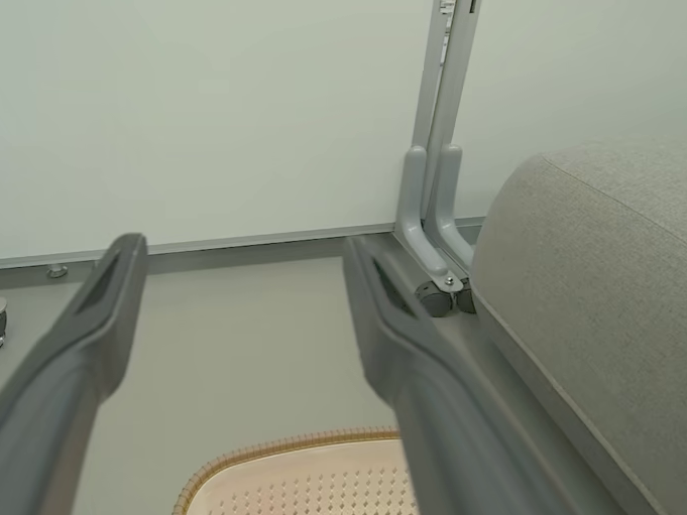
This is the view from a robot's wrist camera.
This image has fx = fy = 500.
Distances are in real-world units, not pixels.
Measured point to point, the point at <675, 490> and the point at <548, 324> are 196 millimetres apart.
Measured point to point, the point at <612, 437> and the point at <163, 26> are 749 millimetres apart.
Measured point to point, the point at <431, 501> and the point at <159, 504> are 600 millimetres apart.
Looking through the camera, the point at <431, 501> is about 74 millimetres away.
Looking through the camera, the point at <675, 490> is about 511 millimetres away.
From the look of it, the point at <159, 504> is 566 millimetres from the camera.
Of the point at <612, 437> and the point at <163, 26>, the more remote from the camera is the point at <163, 26>.
